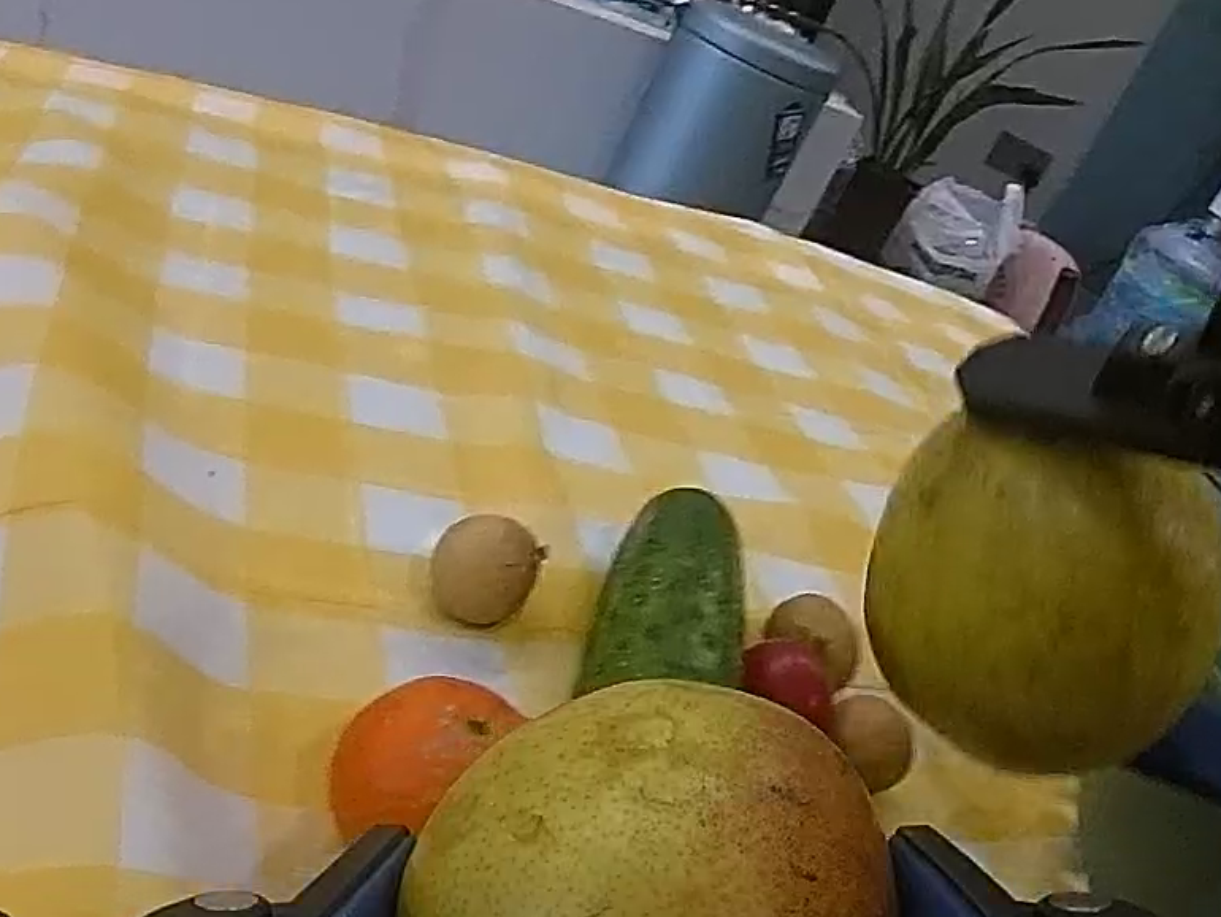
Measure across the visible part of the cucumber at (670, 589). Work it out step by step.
Real size ≈ 3.4 cm
Opposite edges: (600, 593), (742, 586)
Size in the image = sqrt((742 - 600)^2 + (593 - 586)^2) = 142 px
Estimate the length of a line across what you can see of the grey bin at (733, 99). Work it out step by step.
Real size ≈ 23.0 cm
Opposite edges: (651, 85), (797, 151)
Size in the image = sqrt((797 - 651)^2 + (151 - 85)^2) = 160 px
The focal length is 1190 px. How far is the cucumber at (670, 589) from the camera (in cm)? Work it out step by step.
Distance from the camera = focal length * real size / size in the image = 1190 * 3.4 / 142 = 28.5 cm
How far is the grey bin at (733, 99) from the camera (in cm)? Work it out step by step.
Distance from the camera = focal length * real size / size in the image = 1190 * 23.0 / 160 = 171.1 cm
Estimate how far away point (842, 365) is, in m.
0.538
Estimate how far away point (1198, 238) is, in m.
2.291
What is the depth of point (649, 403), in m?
0.419
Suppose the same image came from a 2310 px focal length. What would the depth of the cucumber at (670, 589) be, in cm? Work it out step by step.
Distance from the camera = focal length * real size / size in the image = 2310 * 3.4 / 142 = 55.3 cm
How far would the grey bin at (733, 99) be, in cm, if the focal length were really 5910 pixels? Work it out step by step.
Distance from the camera = focal length * real size / size in the image = 5910 * 23.0 / 160 = 849.6 cm
